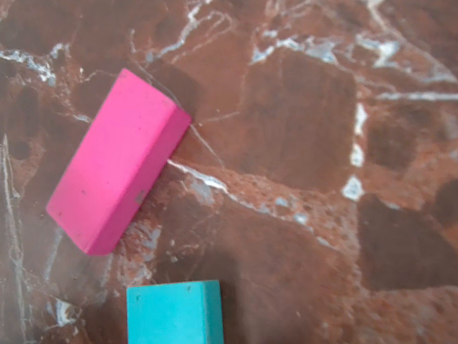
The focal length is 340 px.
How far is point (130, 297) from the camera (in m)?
0.112
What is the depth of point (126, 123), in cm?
12.3
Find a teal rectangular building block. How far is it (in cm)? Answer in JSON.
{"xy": [174, 335], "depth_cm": 10.5}
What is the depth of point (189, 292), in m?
0.105
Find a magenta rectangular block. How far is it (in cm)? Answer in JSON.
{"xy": [116, 161], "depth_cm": 12.3}
